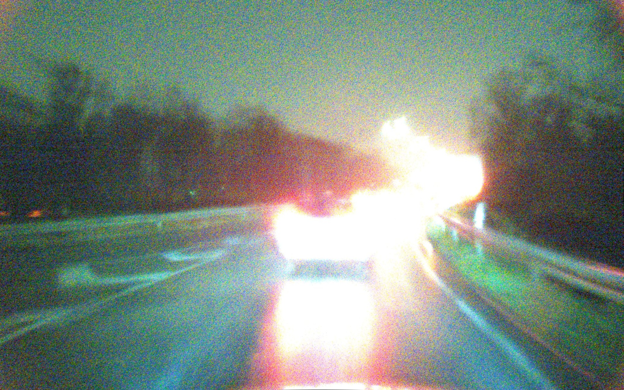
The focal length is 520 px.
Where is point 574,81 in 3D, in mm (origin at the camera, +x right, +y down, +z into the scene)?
(25632, -10444, 52185)

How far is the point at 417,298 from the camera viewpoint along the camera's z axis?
781 centimetres

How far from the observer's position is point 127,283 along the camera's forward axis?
9313mm

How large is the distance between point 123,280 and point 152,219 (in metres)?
12.5

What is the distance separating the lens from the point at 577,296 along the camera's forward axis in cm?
770

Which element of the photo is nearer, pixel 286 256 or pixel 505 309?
pixel 505 309

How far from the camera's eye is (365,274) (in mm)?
9866

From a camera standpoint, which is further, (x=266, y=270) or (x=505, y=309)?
(x=266, y=270)

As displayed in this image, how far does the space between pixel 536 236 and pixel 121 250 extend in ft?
37.8

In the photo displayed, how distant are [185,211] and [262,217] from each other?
7.75 metres

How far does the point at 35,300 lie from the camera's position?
7.74m

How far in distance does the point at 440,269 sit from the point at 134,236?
12577 mm

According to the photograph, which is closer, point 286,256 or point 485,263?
point 286,256

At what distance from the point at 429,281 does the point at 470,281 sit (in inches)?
27.3

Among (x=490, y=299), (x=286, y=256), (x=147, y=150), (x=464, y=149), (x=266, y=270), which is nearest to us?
(x=490, y=299)

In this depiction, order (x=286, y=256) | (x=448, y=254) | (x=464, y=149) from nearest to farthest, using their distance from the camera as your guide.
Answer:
(x=286, y=256) < (x=448, y=254) < (x=464, y=149)

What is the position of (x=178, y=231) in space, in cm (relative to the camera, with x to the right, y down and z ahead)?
(-588, 160, 2230)

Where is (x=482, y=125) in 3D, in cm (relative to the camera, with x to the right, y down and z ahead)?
(1831, -701, 5813)

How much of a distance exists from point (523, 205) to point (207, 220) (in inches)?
590

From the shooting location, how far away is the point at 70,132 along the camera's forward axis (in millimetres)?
46587

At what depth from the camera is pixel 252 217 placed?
3041 centimetres

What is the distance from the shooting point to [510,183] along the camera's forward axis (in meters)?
57.0

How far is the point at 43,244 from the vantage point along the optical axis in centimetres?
1612
